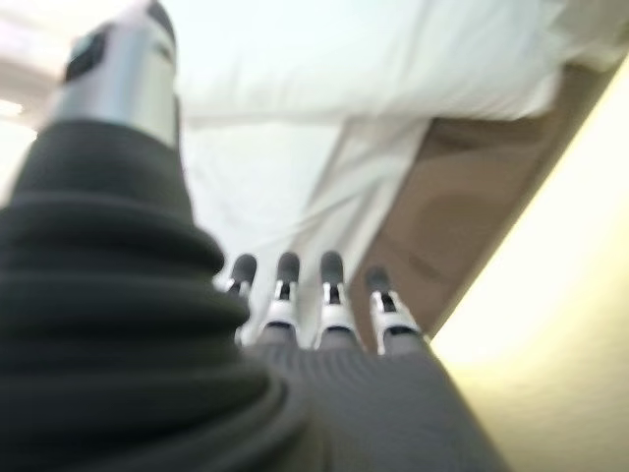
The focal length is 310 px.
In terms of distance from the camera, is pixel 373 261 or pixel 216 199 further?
pixel 216 199

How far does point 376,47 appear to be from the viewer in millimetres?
386

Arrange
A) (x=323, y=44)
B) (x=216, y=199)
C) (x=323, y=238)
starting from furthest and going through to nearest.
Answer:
(x=216, y=199) > (x=323, y=238) > (x=323, y=44)

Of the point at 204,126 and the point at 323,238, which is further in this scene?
the point at 204,126

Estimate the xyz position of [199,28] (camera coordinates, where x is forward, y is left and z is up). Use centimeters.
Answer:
(67.0, 20.2, 40.7)

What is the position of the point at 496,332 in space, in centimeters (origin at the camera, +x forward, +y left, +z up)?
(59.8, -38.7, -21.9)

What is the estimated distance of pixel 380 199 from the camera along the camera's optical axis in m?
0.561

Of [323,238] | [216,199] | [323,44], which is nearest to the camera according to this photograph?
[323,44]

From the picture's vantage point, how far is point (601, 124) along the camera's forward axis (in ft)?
1.619

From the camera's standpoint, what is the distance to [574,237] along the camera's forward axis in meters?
0.546

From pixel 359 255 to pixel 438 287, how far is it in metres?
0.148

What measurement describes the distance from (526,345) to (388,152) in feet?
1.398

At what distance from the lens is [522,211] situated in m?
0.471

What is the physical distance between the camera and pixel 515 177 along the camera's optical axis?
0.453m

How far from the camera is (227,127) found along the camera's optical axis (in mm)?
774

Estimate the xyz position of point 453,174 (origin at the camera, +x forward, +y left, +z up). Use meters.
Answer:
(0.505, -0.260, 0.071)

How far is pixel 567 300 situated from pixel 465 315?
159 mm

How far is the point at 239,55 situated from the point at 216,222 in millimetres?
374

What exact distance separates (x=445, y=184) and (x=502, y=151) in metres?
0.086

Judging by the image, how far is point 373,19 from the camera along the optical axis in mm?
385

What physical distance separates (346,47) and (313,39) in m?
0.058

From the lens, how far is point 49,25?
6.802 ft

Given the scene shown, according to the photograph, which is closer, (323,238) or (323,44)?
(323,44)
